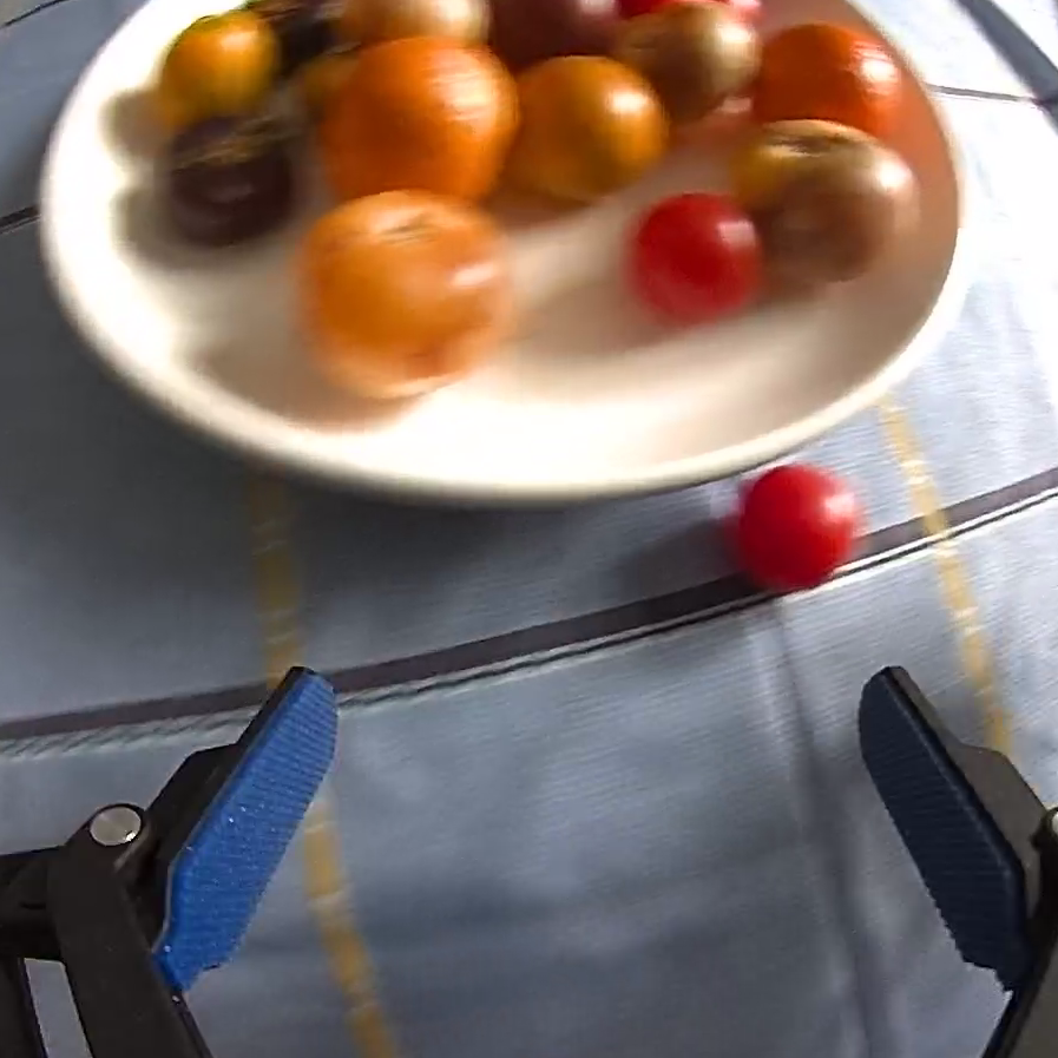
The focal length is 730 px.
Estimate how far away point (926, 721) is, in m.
0.092
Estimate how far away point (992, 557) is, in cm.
16.9
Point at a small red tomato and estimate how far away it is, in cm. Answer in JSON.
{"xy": [799, 519], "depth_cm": 14.3}
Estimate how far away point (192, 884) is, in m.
0.063
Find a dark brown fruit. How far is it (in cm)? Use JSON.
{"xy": [557, 8], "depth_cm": 16.7}
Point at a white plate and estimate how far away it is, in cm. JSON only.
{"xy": [596, 402], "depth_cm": 15.6}
